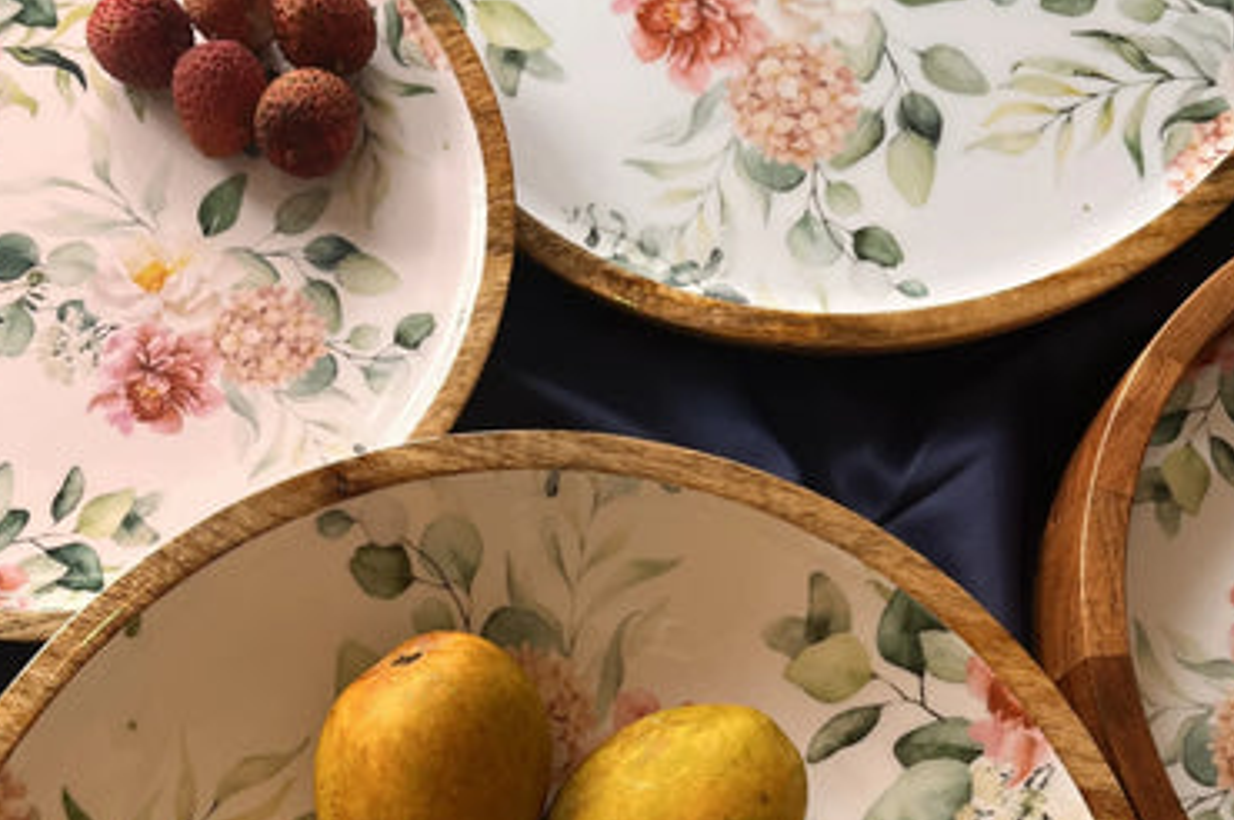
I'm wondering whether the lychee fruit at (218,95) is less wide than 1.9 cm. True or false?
false
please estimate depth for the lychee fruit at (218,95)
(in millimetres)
863 mm
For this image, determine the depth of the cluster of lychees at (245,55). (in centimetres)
87.0 cm
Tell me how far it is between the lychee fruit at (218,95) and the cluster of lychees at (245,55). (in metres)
0.018 m
